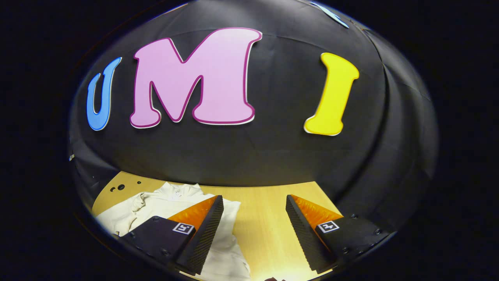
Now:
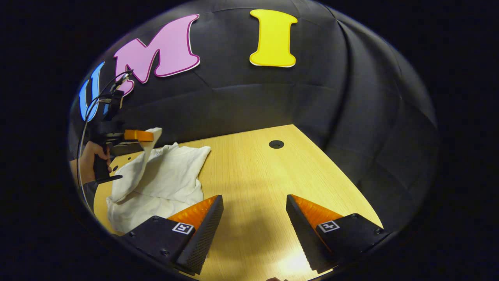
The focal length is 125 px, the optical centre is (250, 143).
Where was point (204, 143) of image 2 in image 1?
[228, 190]
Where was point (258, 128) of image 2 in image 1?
[285, 185]
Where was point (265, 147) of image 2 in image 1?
hidden
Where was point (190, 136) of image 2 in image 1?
[215, 181]
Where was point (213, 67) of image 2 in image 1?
[264, 125]
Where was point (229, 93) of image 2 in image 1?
[271, 155]
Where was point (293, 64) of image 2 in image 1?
[338, 132]
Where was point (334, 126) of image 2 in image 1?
[349, 184]
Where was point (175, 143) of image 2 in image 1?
[197, 184]
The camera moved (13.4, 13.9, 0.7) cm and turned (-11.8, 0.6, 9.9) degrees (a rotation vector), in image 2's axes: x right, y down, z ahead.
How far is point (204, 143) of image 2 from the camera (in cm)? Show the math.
Match in image 1: (228, 190)
Lens distortion: too large to triangulate
Depth by eye ≈ 48.9 cm
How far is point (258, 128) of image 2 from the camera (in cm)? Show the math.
Match in image 1: (285, 185)
Lens distortion: too large to triangulate
Depth by eye ≈ 52.0 cm
